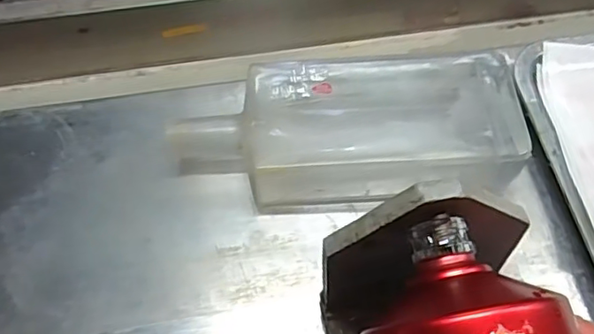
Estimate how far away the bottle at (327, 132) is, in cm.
37.3
